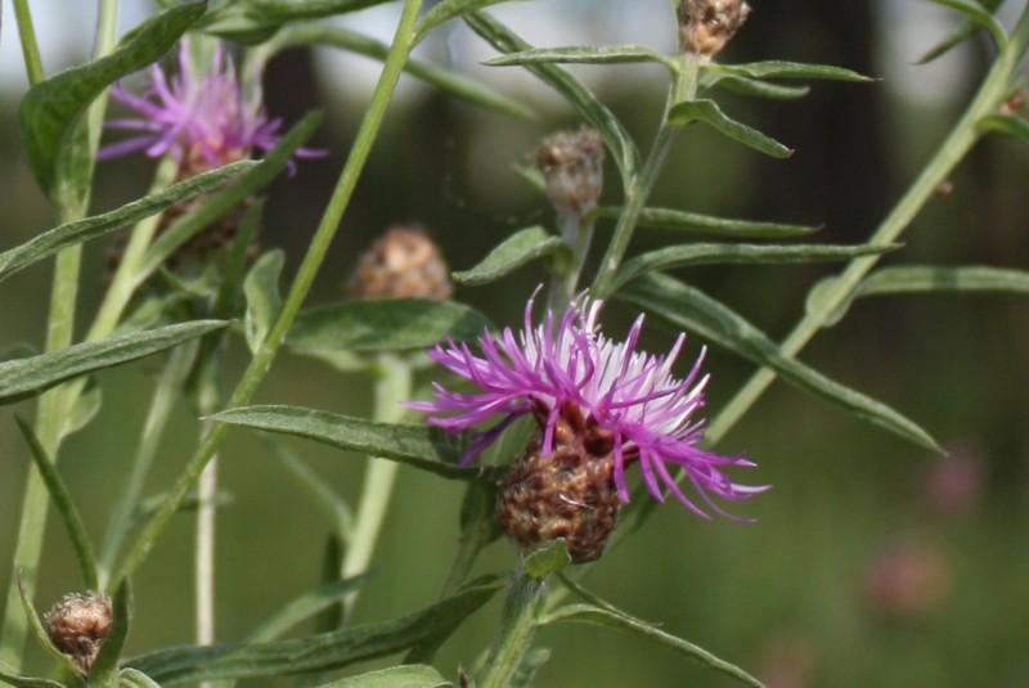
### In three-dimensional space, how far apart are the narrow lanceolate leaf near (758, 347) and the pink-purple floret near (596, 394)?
Roughly 2.6 cm

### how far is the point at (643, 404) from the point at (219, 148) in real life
Roughly 9.7 cm

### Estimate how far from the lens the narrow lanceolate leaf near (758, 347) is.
Roughly 25.7 cm

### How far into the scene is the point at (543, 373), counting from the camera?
Roughly 23.6 cm

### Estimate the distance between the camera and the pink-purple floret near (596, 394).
Roughly 23.8 cm

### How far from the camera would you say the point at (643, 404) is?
Roughly 23.6 cm

